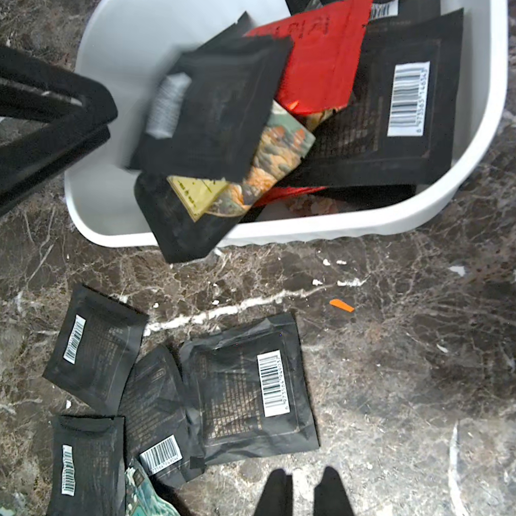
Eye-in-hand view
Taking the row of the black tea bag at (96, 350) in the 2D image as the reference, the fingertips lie below it.
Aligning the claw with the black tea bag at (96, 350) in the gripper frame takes 16.2cm left and 8.0cm down.
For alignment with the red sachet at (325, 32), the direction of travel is right.
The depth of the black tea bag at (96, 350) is 27.5cm.
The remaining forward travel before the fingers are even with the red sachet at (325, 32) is 13.7cm.
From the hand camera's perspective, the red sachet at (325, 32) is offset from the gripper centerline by 11.4cm up.
